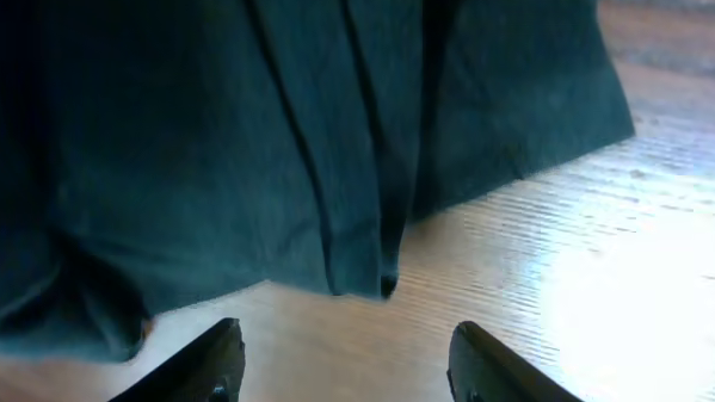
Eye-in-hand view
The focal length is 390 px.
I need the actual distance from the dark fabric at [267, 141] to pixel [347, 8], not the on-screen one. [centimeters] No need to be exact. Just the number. 4
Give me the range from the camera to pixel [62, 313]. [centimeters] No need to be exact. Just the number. 16
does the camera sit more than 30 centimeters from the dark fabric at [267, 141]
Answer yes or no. no
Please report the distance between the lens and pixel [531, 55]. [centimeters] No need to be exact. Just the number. 8
